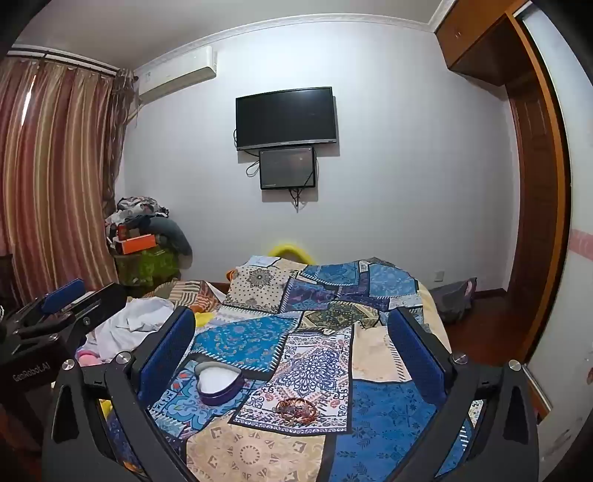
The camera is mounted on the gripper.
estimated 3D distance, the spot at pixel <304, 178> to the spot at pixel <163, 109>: 1.5 metres
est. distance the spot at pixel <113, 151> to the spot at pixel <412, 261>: 2.9 metres
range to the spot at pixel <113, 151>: 1.6 metres
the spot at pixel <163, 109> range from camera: 1.6 metres
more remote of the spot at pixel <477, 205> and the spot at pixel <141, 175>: the spot at pixel <141, 175>
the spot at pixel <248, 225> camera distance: 1.8 metres
